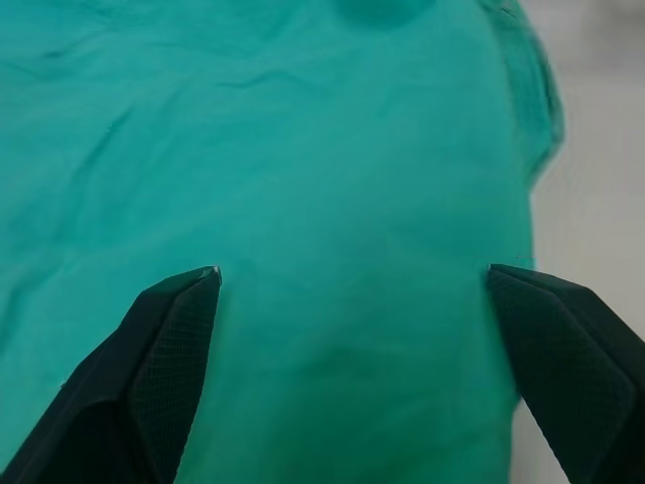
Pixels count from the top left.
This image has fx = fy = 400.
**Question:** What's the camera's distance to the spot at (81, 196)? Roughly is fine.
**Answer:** 14 cm

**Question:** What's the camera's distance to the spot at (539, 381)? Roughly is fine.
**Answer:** 8 cm

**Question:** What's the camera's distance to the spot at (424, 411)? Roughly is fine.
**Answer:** 9 cm

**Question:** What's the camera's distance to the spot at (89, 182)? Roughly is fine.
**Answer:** 14 cm

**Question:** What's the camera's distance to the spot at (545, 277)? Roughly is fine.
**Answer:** 9 cm

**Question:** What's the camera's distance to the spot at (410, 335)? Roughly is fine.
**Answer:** 10 cm

